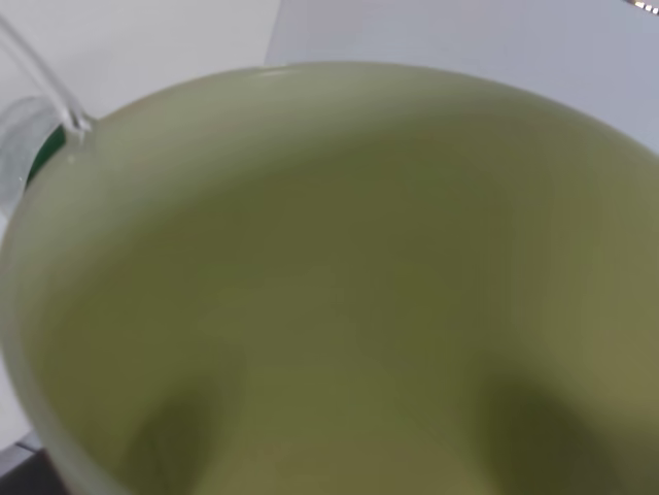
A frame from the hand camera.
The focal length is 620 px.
- Find the real distance, not the image one, between the surface at (47,456) and the surface at (649,470).
- approximately 8.6 centimeters
- What depth does the camera see the surface at (47,456) at?
- approximately 8.5 centimeters
- I want to know how far the surface at (649,470) is from the camera.
- approximately 9.2 centimeters
